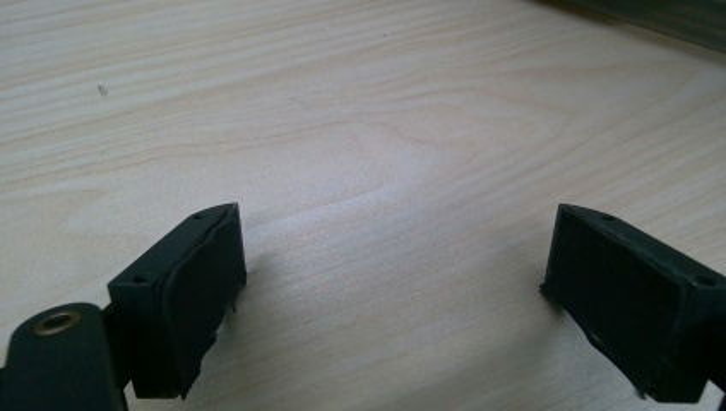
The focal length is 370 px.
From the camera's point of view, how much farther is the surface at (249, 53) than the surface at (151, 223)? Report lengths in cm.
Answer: 3.3 cm
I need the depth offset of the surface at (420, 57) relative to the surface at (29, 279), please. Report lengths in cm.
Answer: 4.0 cm
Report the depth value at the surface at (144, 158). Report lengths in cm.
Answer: 12.2 cm
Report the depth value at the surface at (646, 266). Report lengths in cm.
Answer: 6.4 cm
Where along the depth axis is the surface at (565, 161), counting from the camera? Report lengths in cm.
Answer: 12.0 cm
